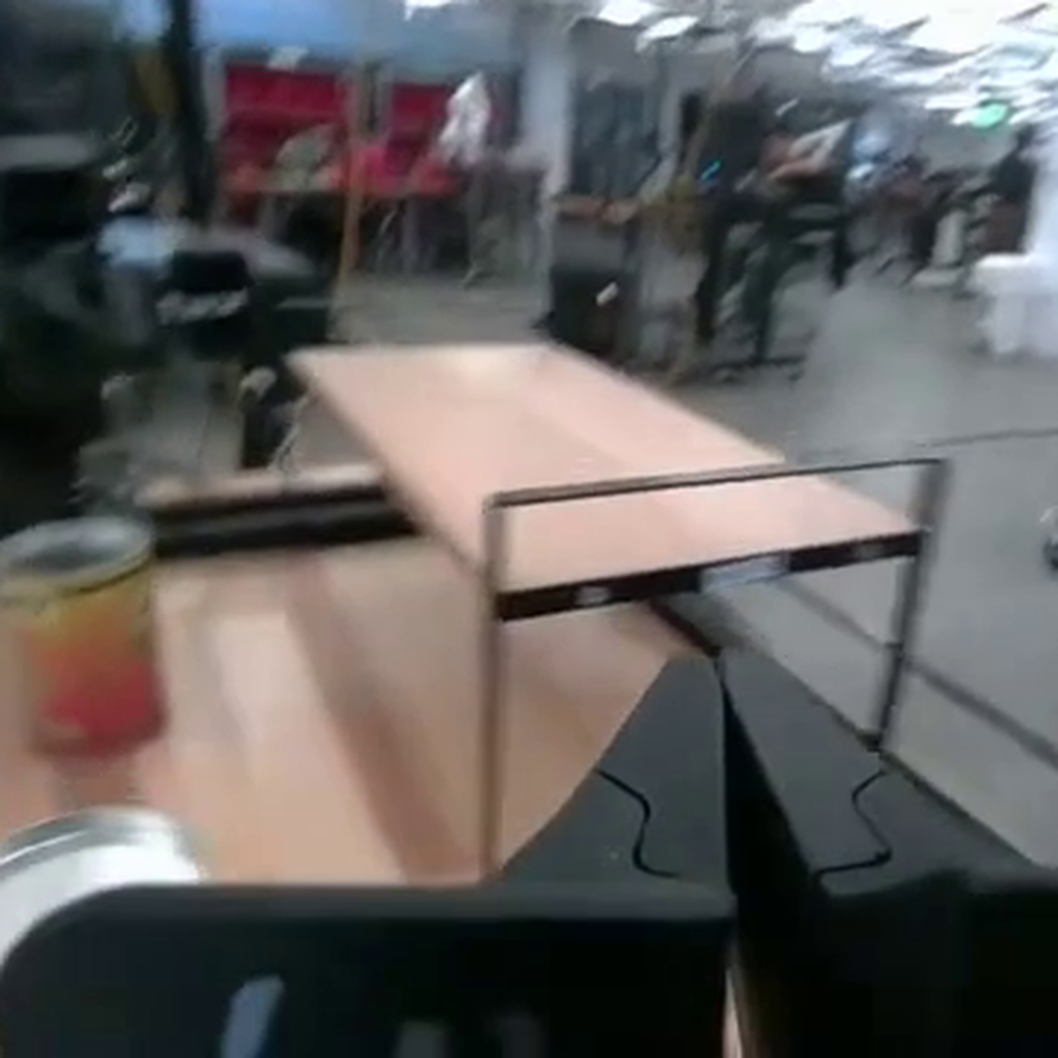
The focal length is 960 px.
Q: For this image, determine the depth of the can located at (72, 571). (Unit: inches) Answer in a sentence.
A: Along the camera's viewing axis, the can located at (72, 571) is 17.0 inches out.
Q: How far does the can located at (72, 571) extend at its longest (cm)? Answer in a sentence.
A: The longest side of the can located at (72, 571) is approximately 11.2 centimeters.
